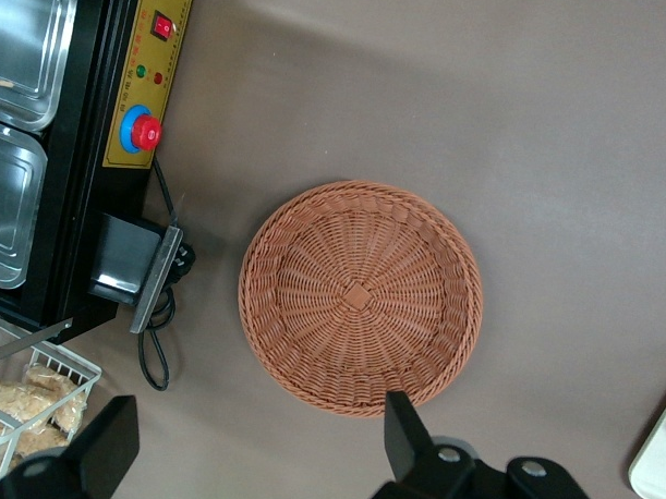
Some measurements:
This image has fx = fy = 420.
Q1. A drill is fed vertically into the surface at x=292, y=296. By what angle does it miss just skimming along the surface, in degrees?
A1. 89°

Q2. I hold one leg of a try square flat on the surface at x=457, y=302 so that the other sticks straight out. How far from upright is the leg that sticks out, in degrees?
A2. 60°

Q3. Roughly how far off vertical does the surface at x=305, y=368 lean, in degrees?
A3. 46°

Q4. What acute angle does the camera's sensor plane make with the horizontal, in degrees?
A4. 13°

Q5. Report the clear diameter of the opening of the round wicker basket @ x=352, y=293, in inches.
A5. 11 inches

